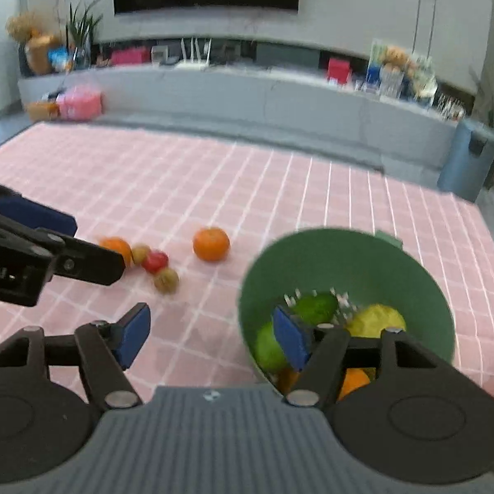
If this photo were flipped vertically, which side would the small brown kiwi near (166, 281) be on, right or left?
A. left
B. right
A. left
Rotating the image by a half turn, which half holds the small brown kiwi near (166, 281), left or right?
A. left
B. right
B. right
